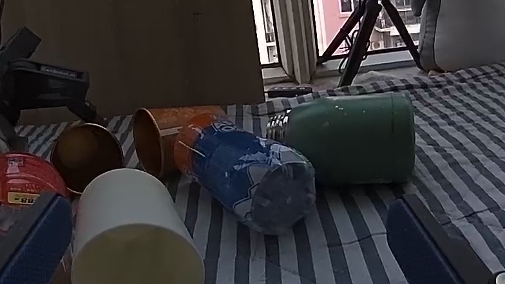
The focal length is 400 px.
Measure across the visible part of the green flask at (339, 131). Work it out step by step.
Physical span ≈ 7.4 cm
Opposite edges: (337, 96), (342, 185)
Span in pixels = √((342 - 337)² + (185 - 96)²) = 89 px
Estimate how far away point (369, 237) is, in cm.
25.1
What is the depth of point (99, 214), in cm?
20.9
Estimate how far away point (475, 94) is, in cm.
45.6
